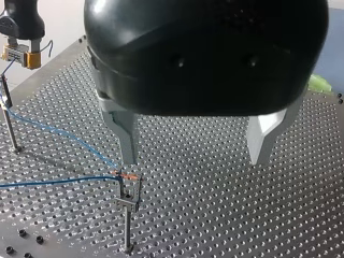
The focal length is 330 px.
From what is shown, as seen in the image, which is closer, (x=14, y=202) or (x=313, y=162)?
(x=14, y=202)

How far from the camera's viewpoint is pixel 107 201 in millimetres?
562

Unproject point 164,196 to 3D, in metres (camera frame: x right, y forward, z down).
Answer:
(-0.013, 0.582, 0.121)

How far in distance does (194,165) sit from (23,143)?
1.119ft

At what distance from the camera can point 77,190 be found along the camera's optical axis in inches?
22.56

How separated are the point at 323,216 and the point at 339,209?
42mm

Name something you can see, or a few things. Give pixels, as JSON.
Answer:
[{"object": "cable", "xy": [55, 130]}, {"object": "clip", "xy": [128, 186]}]

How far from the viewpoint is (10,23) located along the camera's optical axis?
21.86 inches

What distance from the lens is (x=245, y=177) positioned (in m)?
0.639

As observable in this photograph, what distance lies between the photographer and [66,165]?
0.615 m

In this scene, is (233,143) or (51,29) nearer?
(233,143)

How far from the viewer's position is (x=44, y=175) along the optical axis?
0.592 metres

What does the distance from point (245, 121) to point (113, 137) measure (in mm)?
315

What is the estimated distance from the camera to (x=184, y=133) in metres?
0.725

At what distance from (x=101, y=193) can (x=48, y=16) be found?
1.254 m

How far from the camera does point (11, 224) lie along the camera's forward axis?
1.671 ft

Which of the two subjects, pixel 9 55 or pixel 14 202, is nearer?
pixel 14 202

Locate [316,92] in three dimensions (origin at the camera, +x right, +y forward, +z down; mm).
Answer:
(398, 911, -99)
